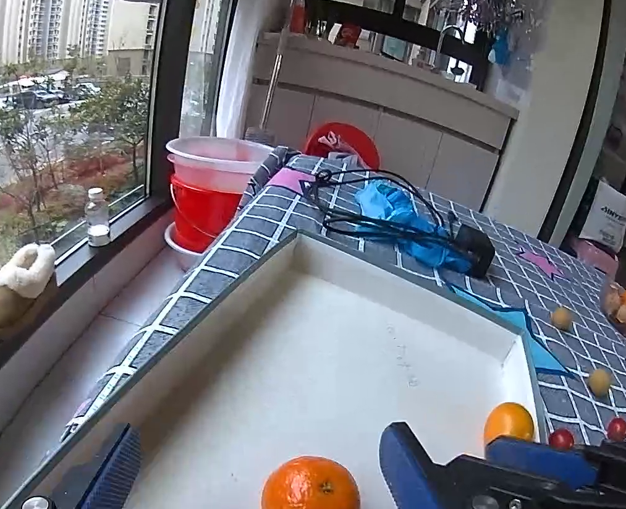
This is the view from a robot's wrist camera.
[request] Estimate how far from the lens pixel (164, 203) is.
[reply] 1.286 m
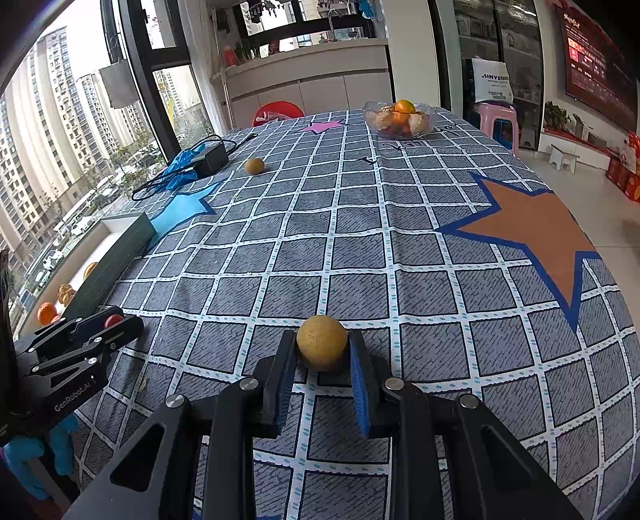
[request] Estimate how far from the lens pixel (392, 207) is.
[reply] 0.201 m
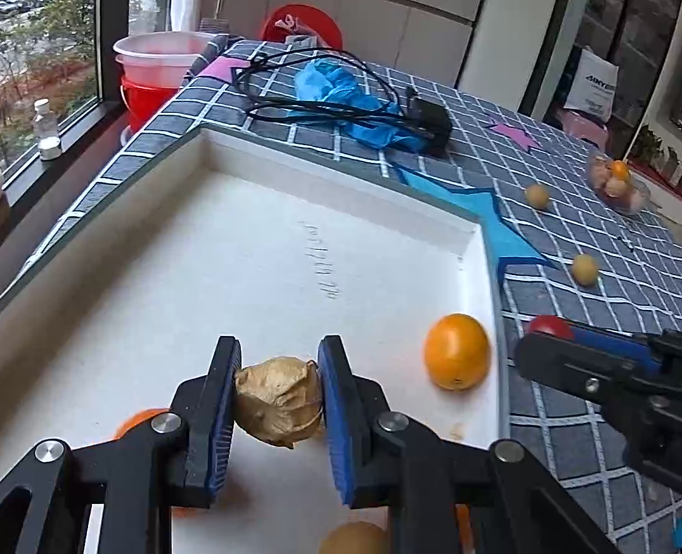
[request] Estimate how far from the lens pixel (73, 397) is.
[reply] 0.127 m
